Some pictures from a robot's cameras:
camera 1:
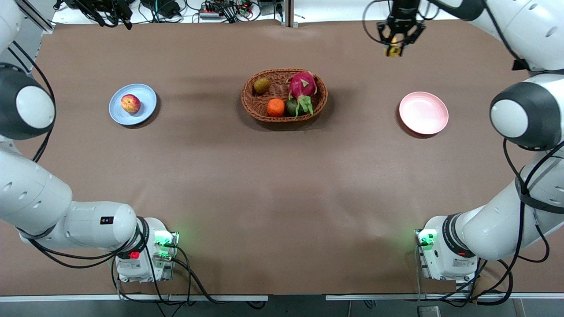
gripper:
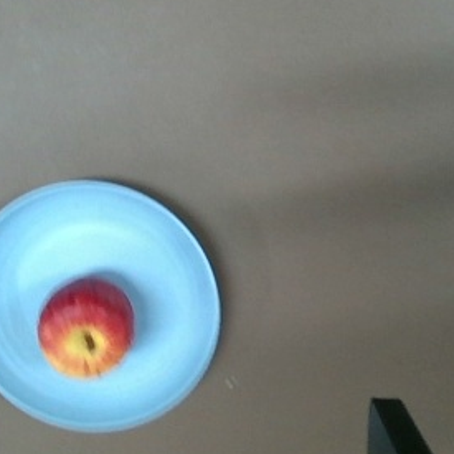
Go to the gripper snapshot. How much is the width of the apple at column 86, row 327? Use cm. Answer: 6.6 centimeters
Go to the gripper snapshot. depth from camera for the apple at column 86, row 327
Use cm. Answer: 45.0 centimeters
